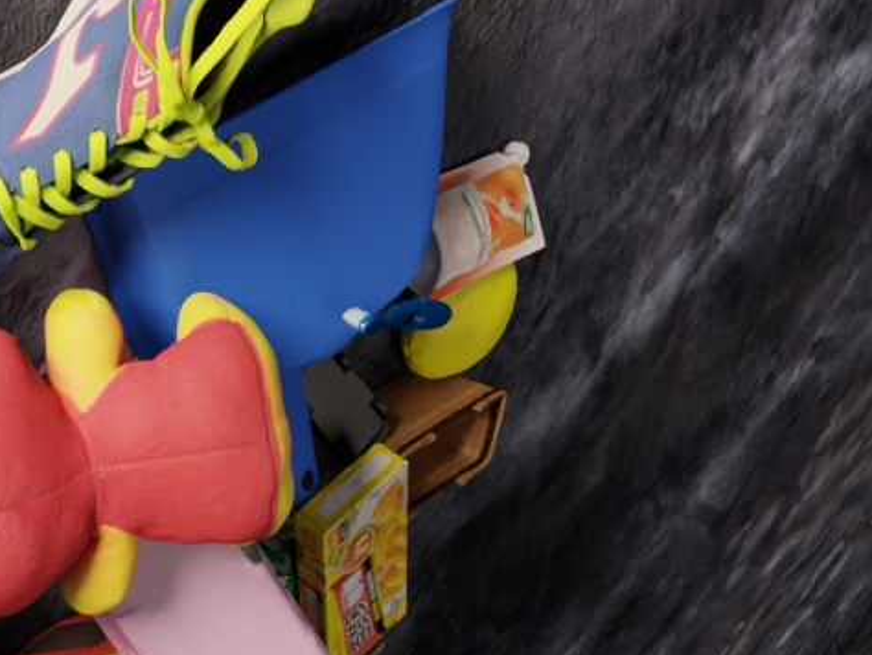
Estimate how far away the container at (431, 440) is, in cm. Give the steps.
Opposite edges: (371, 408), (505, 408)
Real size across the line of sight ~ 8.7 cm
Apparent size = 505 - 371 = 134 px
Focal length ~ 1690 px
Distance = focal length * real size / apparent size = 1690 * 8.7 / 134 = 109.7 cm
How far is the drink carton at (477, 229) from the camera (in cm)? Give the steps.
Opposite edges: (410, 284), (541, 220)
Real size across the line of sight ~ 8.8 cm
Apparent size = sqrt((541 - 410)**2 + (284 - 220)**2) = 146 px
Distance = focal length * real size / apparent size = 1690 * 8.8 / 146 = 101.9 cm
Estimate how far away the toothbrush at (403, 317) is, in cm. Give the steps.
Opposite edges: (341, 320), (452, 309)
Real size across the line of sight ~ 5.9 cm
Apparent size = sqrt((452 - 341)**2 + (320 - 309)**2) = 112 px
Distance = focal length * real size / apparent size = 1690 * 5.9 / 112 = 89.0 cm
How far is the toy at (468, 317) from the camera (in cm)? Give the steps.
Opposite edges: (408, 369), (518, 278)
Real size across the line of sight ~ 9.0 cm
Apparent size = sqrt((518 - 408)**2 + (369 - 278)**2) = 143 px
Distance = focal length * real size / apparent size = 1690 * 9.0 / 143 = 106.4 cm
